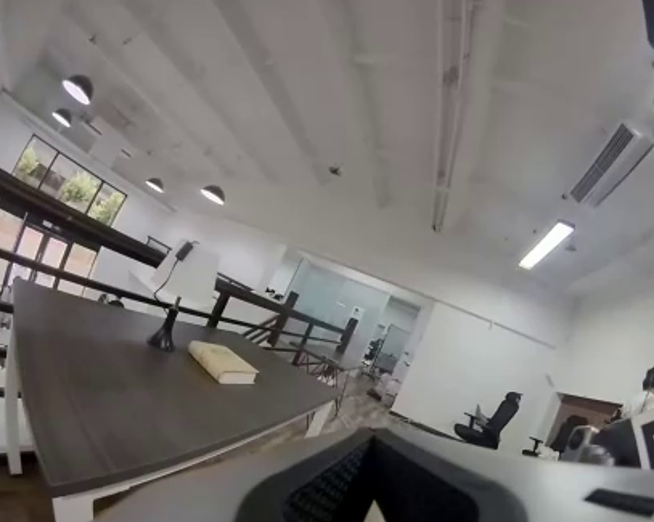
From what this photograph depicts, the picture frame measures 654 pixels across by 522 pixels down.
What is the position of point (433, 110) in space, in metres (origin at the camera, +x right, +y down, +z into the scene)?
(1.132, -1.763, 2.476)

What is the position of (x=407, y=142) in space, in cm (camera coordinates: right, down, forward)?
(104.2, -165.3, 314.0)

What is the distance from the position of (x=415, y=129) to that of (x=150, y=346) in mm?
3375

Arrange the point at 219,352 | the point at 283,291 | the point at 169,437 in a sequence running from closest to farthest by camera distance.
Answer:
the point at 169,437 < the point at 219,352 < the point at 283,291

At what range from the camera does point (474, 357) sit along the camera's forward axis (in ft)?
11.114

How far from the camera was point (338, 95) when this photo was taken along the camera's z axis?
117.01 inches

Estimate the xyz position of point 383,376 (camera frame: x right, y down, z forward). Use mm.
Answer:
(1101, 2282, 4340)

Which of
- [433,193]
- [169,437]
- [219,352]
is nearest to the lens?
[169,437]

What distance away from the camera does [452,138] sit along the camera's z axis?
2415mm

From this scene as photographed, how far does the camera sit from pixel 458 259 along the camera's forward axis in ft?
13.370

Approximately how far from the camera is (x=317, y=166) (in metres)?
4.730

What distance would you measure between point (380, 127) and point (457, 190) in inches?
54.26

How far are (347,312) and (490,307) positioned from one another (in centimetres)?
275.1

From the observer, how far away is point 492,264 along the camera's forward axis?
3860mm

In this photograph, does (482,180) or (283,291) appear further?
(283,291)

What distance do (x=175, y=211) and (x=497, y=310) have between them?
8095 millimetres

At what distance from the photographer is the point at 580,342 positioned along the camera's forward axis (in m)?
2.568

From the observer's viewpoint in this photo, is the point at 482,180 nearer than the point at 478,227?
Yes

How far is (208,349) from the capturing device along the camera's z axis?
78.9 centimetres

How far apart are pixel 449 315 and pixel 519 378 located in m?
1.663

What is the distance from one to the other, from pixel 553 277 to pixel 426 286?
93.78 inches

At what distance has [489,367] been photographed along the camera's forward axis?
3230mm

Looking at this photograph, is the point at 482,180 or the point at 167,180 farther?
the point at 167,180
